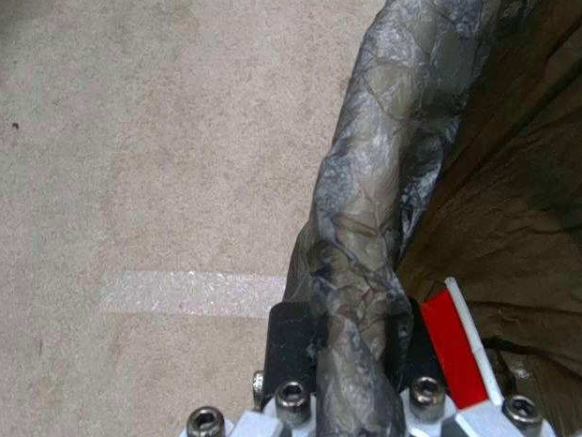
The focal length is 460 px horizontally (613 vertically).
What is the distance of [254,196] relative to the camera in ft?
1.94

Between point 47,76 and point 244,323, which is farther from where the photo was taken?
point 47,76

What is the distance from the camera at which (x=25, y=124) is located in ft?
2.17

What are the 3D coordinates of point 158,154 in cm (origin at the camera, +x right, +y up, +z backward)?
(-18.0, 6.5, -63.3)

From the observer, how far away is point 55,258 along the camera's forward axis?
0.55 m

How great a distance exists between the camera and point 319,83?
0.70m

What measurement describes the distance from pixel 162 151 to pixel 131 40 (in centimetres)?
20.6

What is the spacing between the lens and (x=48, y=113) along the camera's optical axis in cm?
67.4

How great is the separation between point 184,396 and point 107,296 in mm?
136

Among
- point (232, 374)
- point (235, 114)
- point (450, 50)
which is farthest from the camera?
point (235, 114)

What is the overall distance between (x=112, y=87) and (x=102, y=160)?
0.12 meters

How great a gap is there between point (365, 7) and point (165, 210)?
45.2 centimetres

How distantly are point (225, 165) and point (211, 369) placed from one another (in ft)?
0.75

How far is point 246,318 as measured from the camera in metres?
0.50

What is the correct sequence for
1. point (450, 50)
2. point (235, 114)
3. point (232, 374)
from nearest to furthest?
point (450, 50) < point (232, 374) < point (235, 114)

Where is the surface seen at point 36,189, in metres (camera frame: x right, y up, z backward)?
(-0.333, 0.027, -0.604)

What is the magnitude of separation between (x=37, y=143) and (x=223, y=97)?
10.34 inches

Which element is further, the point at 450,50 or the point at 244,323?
the point at 244,323

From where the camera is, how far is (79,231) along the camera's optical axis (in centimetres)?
57.0

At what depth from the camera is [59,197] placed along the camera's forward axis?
0.60m

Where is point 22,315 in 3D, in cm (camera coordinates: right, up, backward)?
(-30.0, -8.2, -51.1)

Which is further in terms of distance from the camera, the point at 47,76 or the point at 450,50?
the point at 47,76

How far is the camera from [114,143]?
2.116 feet
